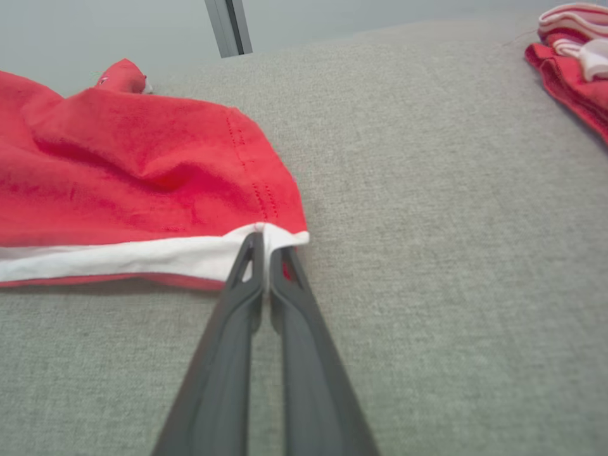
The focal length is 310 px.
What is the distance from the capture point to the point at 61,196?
149 millimetres

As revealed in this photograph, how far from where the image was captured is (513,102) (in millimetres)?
193

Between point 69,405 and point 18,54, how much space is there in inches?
30.97

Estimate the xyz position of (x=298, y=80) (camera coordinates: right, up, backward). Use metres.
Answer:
(-0.005, 0.117, -0.244)

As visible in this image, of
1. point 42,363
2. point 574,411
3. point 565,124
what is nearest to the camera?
point 574,411

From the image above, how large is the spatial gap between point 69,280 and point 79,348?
0.034 meters

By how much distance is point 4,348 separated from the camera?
12.0cm

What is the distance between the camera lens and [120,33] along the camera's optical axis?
1.770ft

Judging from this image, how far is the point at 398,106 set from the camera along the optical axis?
201 millimetres

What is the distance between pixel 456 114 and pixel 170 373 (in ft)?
0.659

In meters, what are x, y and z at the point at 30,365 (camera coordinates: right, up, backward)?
(-0.115, -0.058, -0.115)

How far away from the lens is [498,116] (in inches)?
7.27

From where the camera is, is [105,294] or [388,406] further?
[105,294]

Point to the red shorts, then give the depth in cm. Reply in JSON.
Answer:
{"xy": [57, 159], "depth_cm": 15.6}

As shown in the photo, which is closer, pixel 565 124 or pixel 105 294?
pixel 105 294

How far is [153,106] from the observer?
6.22 inches

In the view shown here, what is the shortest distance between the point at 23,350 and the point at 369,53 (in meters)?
0.311

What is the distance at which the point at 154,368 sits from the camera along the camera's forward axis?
0.112 meters
